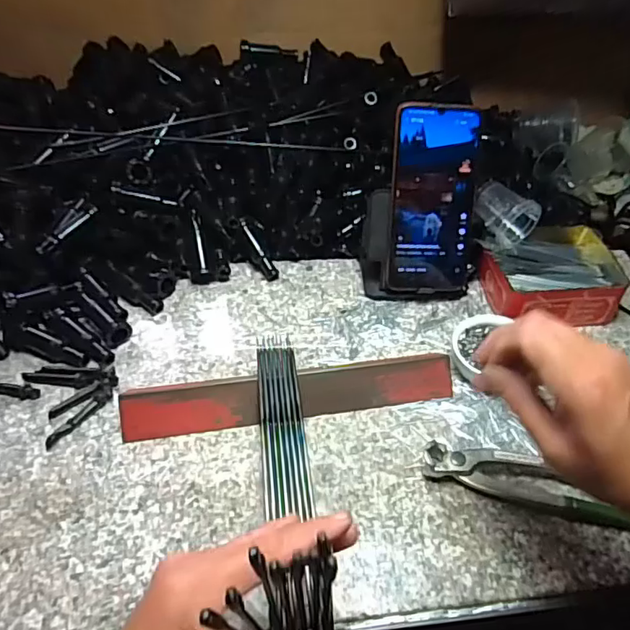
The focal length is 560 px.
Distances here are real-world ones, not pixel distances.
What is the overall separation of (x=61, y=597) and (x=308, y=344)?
0.26 metres

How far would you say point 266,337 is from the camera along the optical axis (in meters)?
0.51

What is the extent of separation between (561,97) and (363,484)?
63.8 cm

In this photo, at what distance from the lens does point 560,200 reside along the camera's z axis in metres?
0.67

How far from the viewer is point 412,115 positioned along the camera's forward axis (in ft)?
1.57

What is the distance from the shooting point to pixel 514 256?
0.53m

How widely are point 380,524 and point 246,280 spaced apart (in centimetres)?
28.7

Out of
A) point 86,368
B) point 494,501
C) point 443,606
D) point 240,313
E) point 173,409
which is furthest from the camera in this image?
point 240,313

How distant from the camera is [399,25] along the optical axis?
0.67m

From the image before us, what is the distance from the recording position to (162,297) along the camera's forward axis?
0.55 metres

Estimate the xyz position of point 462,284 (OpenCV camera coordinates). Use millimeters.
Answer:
(145, -30, 535)

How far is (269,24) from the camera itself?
0.67 metres

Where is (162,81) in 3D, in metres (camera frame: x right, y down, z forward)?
(-0.165, -0.255, 0.631)

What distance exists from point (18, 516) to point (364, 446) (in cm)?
24.3

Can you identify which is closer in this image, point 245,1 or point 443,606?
point 443,606

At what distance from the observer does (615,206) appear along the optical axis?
0.69 metres

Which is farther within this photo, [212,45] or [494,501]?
[212,45]

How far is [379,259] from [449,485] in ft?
0.73

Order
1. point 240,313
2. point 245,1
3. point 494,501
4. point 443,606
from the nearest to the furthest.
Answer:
1. point 443,606
2. point 494,501
3. point 240,313
4. point 245,1

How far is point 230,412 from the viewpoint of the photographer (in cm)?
44.3

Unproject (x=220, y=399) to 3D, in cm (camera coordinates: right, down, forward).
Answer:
(-7.3, 6.6, 44.5)

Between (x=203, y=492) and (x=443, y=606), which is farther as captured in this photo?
(x=203, y=492)

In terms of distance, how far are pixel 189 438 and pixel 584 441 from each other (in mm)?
291
